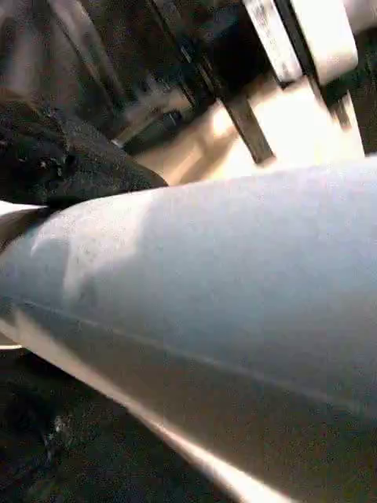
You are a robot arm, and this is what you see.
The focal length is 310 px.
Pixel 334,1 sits 13.9cm from the camera.
